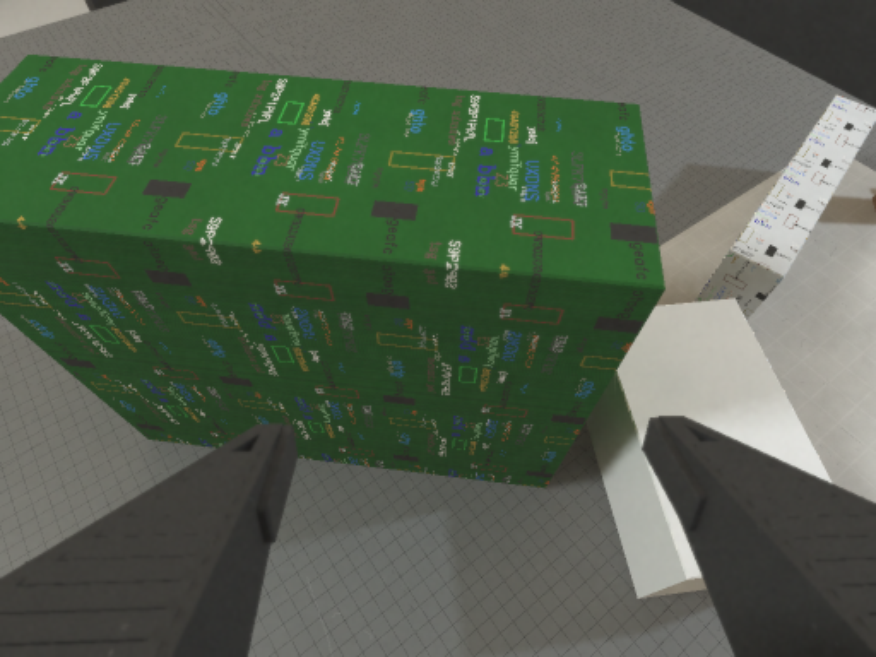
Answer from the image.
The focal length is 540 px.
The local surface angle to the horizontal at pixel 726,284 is 90 deg.
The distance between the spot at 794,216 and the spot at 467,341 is 28.1 cm.
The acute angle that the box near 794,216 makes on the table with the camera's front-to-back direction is 38 deg.
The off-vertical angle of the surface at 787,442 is 90 deg.
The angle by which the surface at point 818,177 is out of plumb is 90 deg.
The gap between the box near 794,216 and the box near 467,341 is 11.0 cm.
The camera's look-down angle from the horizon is 57 deg.
